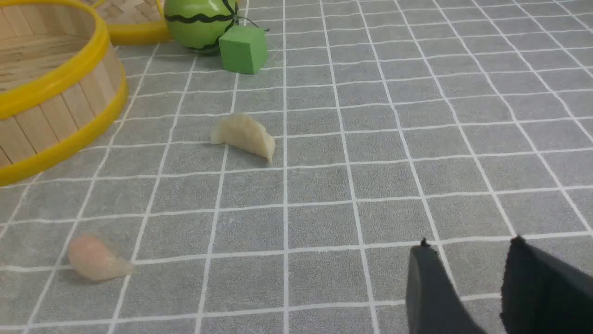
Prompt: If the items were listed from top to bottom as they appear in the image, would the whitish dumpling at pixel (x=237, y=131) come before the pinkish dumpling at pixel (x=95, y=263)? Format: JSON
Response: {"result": "yes"}

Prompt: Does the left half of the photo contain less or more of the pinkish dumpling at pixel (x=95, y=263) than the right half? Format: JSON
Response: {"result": "more"}

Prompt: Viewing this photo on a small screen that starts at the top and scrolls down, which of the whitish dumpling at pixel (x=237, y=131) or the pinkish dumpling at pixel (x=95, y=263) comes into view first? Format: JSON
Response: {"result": "the whitish dumpling"}

